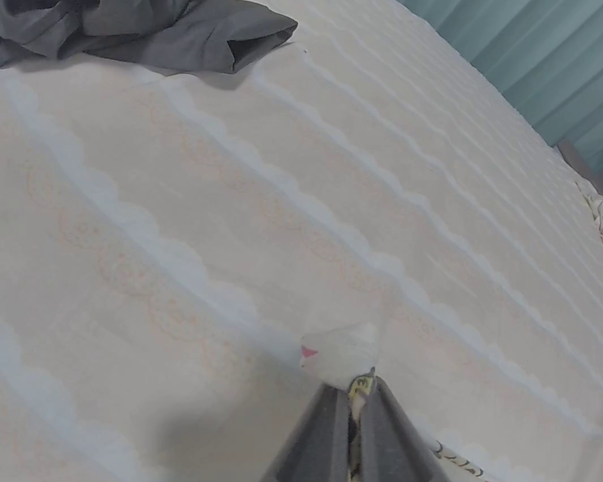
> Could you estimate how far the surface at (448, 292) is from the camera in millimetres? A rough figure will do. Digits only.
191
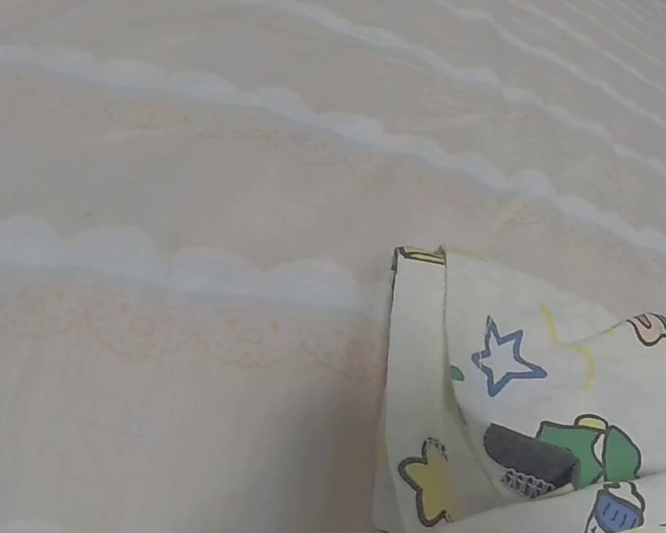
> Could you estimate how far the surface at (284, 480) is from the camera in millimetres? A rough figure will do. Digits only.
105
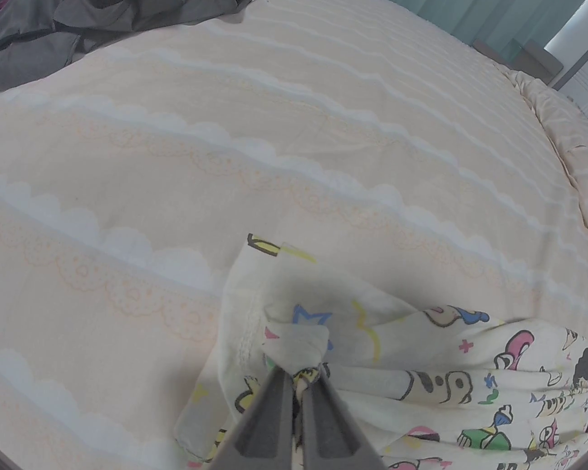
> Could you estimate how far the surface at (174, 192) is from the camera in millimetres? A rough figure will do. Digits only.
108
